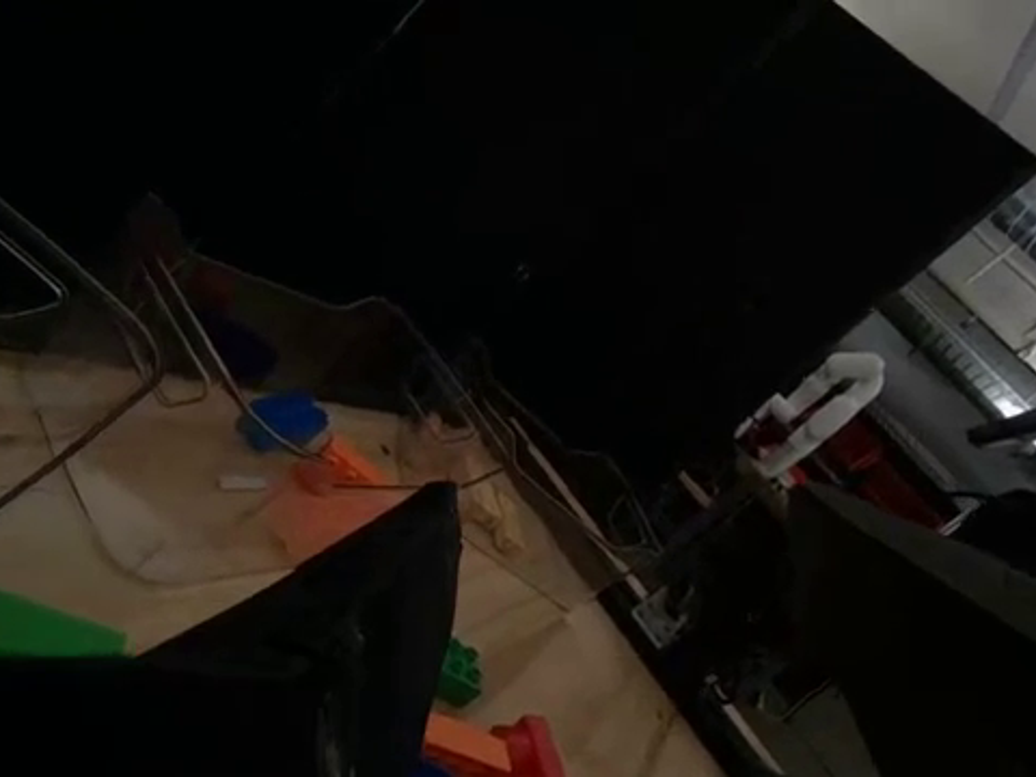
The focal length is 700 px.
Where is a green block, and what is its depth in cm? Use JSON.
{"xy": [460, 676], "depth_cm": 43.4}
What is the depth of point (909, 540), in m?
0.082
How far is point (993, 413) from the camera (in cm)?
366.2
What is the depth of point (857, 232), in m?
1.284
